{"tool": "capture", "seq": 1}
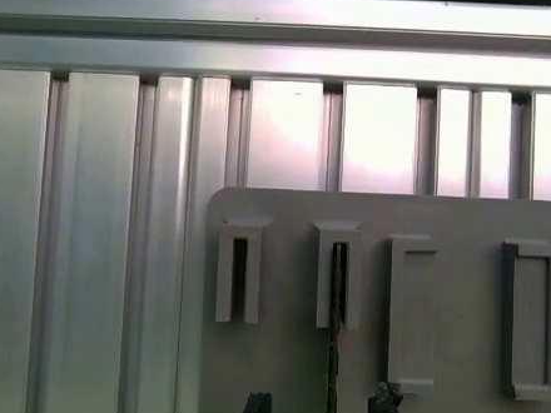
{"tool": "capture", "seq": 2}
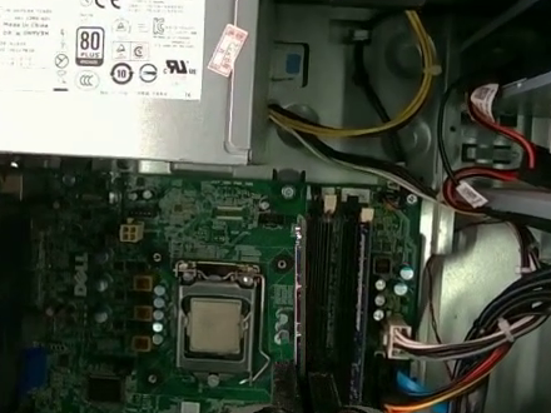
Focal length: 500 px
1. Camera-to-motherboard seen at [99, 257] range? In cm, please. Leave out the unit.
29.1
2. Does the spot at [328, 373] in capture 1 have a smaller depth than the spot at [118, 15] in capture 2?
no
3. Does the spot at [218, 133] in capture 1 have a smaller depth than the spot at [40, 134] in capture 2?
no
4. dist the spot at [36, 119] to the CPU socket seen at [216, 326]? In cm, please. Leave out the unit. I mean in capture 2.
17.7
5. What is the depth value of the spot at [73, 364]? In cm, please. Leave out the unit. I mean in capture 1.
21.0
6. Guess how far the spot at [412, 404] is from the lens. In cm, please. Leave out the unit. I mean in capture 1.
20.3
